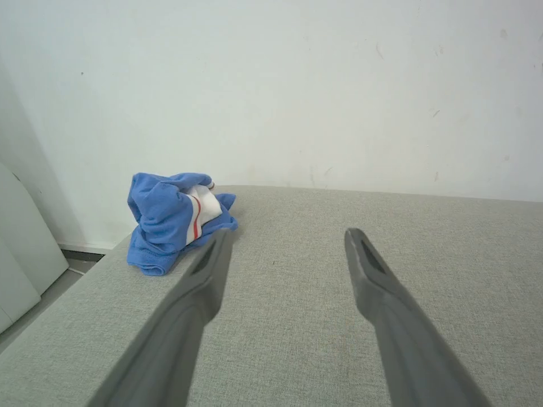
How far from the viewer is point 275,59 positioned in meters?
0.540

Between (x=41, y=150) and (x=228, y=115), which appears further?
(x=41, y=150)

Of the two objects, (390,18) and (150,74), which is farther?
(150,74)

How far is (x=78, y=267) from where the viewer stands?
1.011 m

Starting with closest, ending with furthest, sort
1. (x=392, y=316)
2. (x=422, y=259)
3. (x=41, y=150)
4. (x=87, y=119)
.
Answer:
(x=392, y=316) → (x=422, y=259) → (x=87, y=119) → (x=41, y=150)

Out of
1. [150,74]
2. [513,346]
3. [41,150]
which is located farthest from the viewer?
[41,150]

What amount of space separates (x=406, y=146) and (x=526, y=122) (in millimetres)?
220

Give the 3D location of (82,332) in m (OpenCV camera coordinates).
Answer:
(-0.188, 0.129, 0.291)

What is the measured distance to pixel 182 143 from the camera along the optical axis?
0.693 meters

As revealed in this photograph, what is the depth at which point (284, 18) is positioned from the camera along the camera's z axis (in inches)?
19.76

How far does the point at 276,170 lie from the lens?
2.173ft

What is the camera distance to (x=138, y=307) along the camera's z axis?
0.304m

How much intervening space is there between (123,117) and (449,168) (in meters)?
0.759

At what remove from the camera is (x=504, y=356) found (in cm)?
20.1

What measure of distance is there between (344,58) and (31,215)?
95.3 cm

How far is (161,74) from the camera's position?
24.47 inches

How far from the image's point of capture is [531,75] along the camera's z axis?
429 millimetres

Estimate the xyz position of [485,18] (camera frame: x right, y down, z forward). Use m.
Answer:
(0.355, -0.309, 0.412)

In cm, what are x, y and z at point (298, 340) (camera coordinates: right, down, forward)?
(2.3, 11.8, 24.1)

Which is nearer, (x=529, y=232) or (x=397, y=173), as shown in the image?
(x=529, y=232)

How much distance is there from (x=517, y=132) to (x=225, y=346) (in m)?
0.617

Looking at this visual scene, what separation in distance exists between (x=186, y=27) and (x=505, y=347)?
0.687 m

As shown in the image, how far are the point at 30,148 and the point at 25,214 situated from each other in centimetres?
19.1
